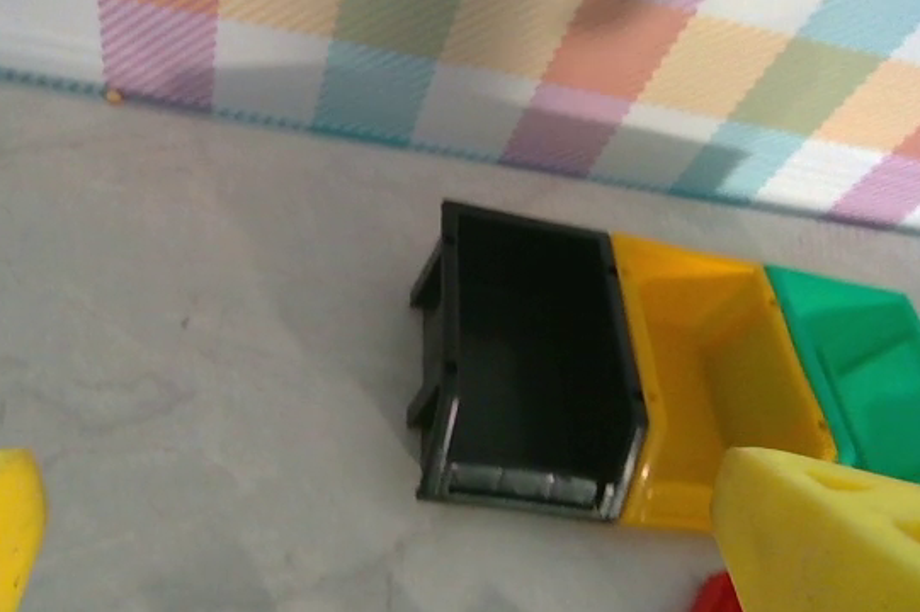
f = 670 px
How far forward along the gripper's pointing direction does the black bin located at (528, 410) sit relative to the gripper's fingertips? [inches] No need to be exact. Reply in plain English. Around 11 in forward.
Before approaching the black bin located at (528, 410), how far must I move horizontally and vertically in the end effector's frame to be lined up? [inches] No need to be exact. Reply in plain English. The gripper should go 4 in right and 9 in down.
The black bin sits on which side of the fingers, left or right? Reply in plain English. That's right.
